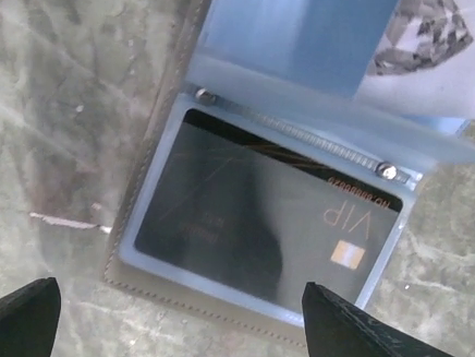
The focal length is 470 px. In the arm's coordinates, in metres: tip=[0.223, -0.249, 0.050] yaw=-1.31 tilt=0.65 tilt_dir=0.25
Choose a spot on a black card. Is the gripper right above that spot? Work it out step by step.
Black card: at (263, 221)
Where the gripper would land: (182, 270)
Gap right in the picture ≈ 0.029 m
Gap up in the picture ≈ 0.019 m
Picture right, in the arm's axes = (cos(yaw), sin(yaw)) = (cos(-1.31), sin(-1.31)) = (0.258, -0.966)
Picture up, in the arm's axes = (-sin(yaw), cos(yaw)) = (0.966, 0.258)
Move = gap right * picture right + gap up * picture up = 0.029 * (0.258, -0.966) + 0.019 * (0.966, 0.258) = (0.026, -0.023) m
Target = tip + move = (0.223, -0.249) + (0.026, -0.023) = (0.249, -0.272) m
Length of the move = sqrt(0.026^2 + (-0.023)^2) = 0.035 m
Lined up (within 0.02 m)? 0.035 >= 0.02, so no
